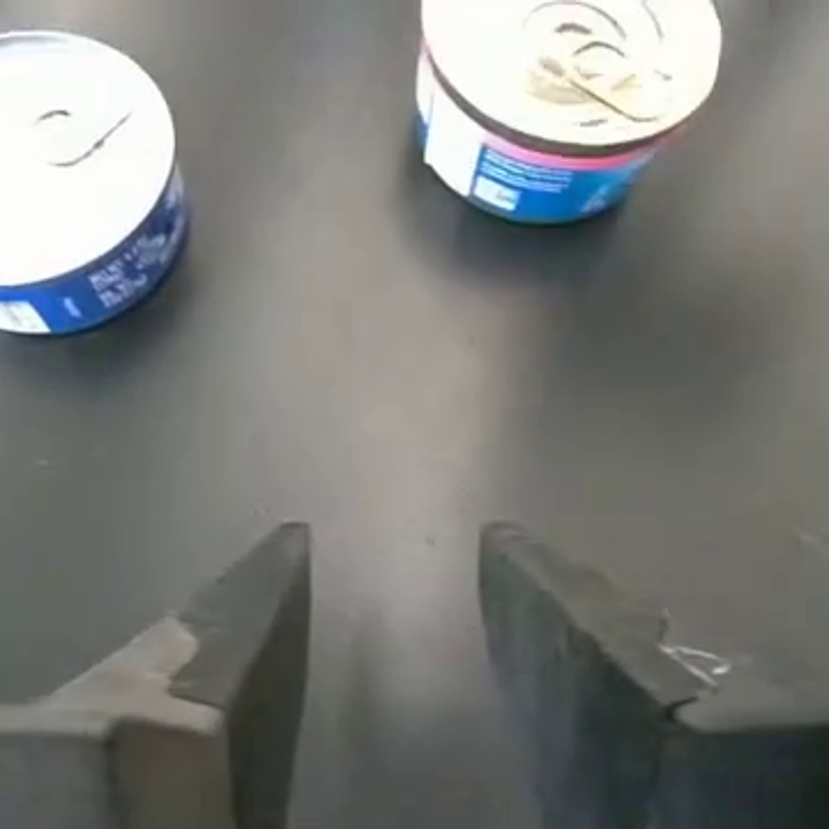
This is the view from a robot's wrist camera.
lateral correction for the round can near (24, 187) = left
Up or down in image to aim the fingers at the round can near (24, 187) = up
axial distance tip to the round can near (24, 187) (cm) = 12
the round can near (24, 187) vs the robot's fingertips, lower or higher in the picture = higher
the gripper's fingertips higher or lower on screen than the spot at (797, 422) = lower
